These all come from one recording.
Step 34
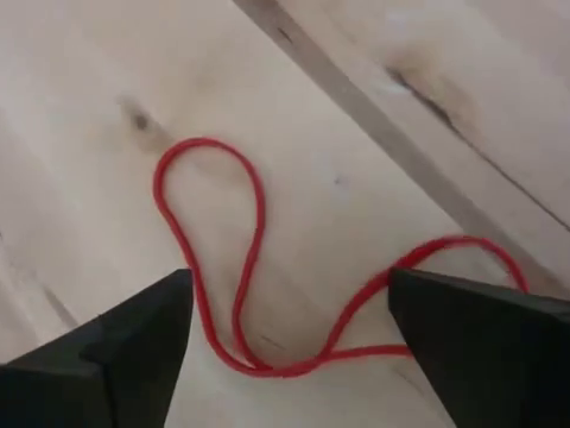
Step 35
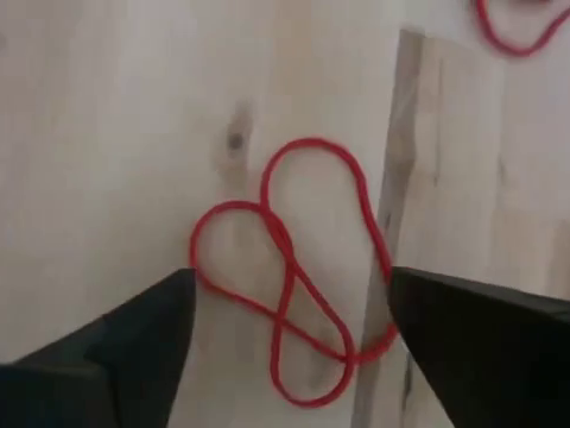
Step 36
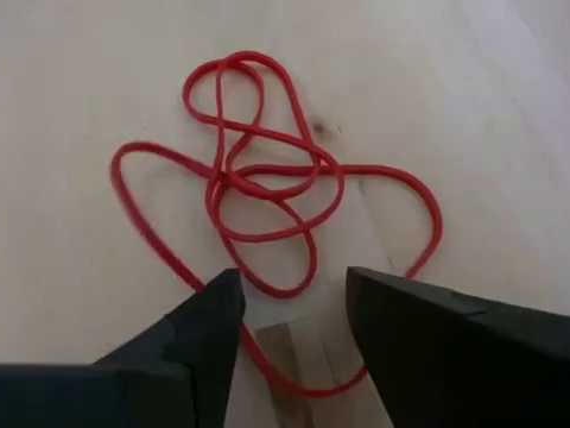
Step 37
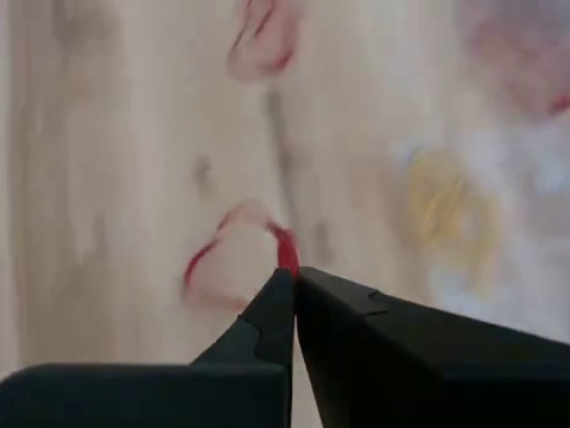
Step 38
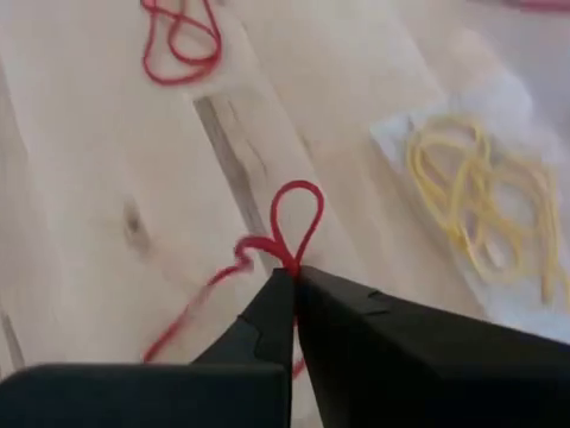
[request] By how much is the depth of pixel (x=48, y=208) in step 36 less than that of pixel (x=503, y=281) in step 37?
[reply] 176 mm
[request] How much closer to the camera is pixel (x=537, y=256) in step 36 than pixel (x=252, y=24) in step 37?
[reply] 168 mm
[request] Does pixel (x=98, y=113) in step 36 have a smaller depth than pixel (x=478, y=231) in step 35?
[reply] yes
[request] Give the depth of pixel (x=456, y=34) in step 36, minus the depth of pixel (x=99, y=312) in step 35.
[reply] 35 mm
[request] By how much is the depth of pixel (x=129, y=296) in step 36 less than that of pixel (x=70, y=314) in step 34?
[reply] 32 mm
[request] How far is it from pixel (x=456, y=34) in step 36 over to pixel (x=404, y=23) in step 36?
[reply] about 19 mm
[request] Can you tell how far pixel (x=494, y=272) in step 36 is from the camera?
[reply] about 110 mm
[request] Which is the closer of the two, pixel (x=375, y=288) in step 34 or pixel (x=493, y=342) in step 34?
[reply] pixel (x=493, y=342) in step 34
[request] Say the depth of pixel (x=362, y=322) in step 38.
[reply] about 65 mm
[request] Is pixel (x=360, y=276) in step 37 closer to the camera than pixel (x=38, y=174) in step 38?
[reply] no
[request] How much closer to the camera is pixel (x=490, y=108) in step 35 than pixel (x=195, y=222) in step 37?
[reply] 98 mm
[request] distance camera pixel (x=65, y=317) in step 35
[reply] about 103 mm
